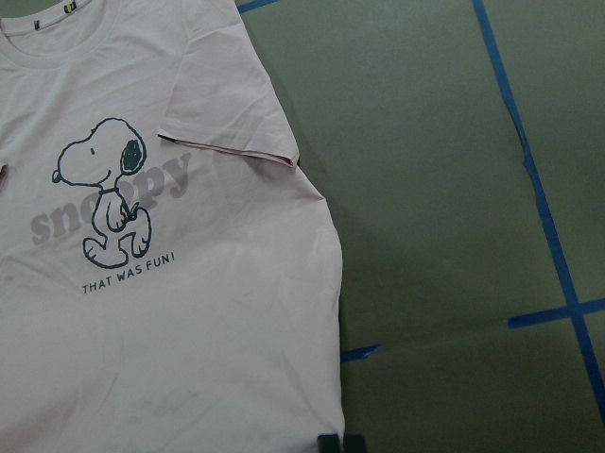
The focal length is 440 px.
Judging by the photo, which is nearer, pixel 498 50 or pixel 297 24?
pixel 498 50

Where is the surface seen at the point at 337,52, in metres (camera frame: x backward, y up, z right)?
(-0.470, 0.186, 0.036)

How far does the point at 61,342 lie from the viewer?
1.475 ft

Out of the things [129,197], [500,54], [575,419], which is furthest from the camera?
[129,197]

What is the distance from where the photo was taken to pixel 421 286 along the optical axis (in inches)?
16.39

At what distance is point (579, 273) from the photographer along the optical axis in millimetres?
392

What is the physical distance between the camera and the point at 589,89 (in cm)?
41.5

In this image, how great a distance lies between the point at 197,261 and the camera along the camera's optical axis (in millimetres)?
447

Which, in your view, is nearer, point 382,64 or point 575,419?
point 575,419

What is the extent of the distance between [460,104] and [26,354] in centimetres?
51.3

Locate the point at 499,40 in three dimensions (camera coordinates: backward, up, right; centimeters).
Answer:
(-43.8, 18.6, 19.7)

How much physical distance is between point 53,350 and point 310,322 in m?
0.275

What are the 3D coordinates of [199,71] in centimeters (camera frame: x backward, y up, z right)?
(-49.3, 17.4, -11.7)

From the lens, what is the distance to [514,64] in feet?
1.417

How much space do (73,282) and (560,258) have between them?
0.491 meters

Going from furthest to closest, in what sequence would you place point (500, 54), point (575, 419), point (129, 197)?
point (129, 197)
point (500, 54)
point (575, 419)

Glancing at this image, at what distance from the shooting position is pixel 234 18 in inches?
19.52

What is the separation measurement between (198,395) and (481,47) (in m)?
0.431

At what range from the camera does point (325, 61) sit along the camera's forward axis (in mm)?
471

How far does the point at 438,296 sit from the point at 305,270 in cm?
12.7

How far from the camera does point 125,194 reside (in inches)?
18.98

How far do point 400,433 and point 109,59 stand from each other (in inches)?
20.38

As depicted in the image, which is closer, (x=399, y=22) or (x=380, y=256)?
(x=380, y=256)
